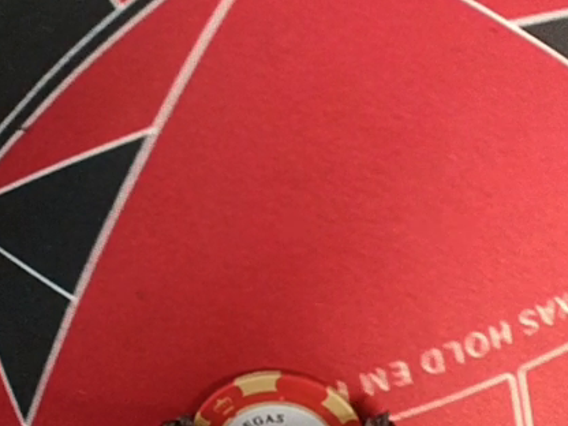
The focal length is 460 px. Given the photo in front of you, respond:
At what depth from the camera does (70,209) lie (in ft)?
0.32

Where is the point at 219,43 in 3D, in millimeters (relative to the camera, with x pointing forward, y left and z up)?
(94, 14, 37)

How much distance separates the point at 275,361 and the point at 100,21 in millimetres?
87

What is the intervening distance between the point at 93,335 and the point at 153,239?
0.089 ft

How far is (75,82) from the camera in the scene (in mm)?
95

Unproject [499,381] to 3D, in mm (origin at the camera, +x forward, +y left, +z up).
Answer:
(94, -50, -39)

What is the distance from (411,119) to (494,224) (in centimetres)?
2.9

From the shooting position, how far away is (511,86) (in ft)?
0.30

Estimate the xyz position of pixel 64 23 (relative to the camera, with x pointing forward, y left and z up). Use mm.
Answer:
(95, 52, 45)

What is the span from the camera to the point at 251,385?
9.1cm

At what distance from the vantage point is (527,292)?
93mm

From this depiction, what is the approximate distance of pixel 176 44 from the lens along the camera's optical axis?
94mm

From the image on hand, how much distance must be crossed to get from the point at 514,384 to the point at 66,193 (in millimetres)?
112

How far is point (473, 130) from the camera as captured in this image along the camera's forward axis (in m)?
0.09

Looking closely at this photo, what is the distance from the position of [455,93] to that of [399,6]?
0.075 ft

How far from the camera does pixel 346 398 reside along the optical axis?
0.310ft

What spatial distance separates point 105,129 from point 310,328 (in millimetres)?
62

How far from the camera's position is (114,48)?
0.10 m
